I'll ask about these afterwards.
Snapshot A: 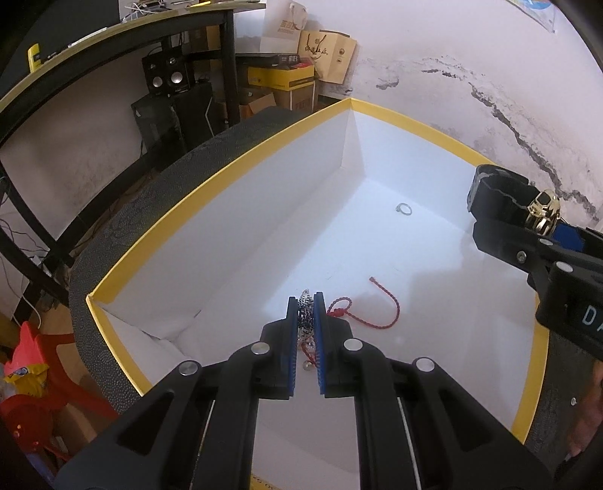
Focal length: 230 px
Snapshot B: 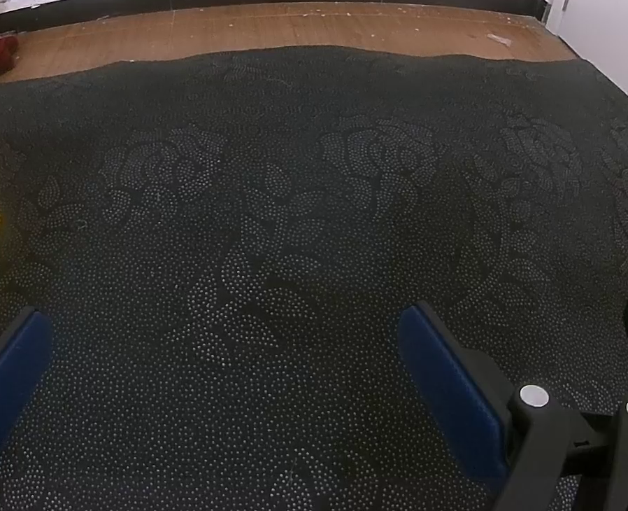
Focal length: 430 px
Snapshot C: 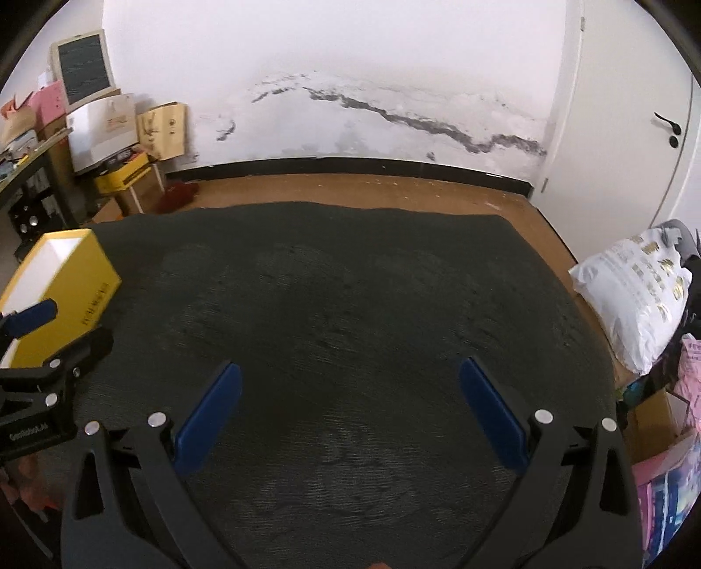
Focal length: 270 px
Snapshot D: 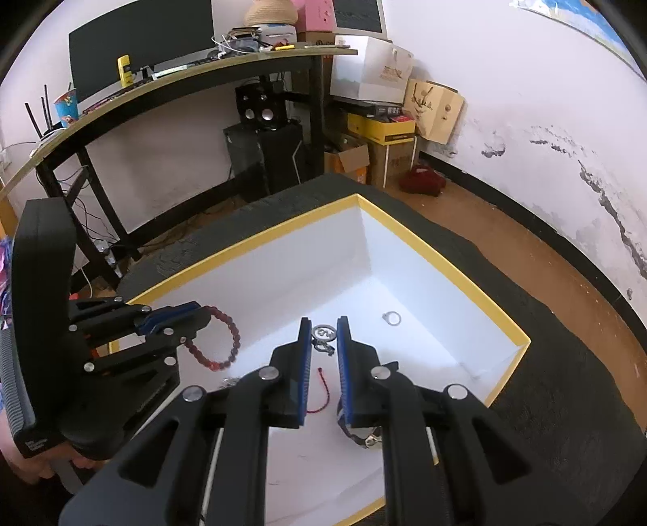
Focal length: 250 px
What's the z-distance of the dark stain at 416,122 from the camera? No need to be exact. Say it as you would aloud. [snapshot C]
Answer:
one hundred twenty-five centimetres
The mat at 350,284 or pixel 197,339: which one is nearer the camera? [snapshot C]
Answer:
pixel 197,339
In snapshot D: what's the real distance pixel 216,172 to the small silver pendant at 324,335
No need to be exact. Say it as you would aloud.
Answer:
one hundred twenty-eight centimetres
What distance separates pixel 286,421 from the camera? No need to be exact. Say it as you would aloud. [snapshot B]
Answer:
twenty centimetres
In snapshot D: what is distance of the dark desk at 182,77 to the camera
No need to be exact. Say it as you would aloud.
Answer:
thirty-nine centimetres
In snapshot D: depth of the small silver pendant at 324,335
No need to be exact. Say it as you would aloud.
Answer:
thirteen centimetres
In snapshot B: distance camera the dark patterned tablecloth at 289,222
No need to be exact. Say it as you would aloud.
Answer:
twenty-seven centimetres
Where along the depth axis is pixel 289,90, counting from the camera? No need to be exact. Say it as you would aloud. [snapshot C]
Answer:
one hundred twelve centimetres
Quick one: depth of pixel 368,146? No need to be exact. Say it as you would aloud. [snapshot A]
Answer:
twenty-six centimetres
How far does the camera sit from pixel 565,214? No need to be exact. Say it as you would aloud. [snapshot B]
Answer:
thirty centimetres
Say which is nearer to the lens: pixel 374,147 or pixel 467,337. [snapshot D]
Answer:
pixel 467,337
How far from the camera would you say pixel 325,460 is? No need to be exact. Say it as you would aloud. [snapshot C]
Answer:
nineteen centimetres
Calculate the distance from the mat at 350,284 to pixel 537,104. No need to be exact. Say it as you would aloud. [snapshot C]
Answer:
one hundred seventy-one centimetres
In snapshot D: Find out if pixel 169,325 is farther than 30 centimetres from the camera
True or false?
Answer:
false
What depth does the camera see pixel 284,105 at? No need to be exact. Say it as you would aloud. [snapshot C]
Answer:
one hundred eighteen centimetres
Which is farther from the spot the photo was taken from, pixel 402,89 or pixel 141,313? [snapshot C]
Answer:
pixel 402,89
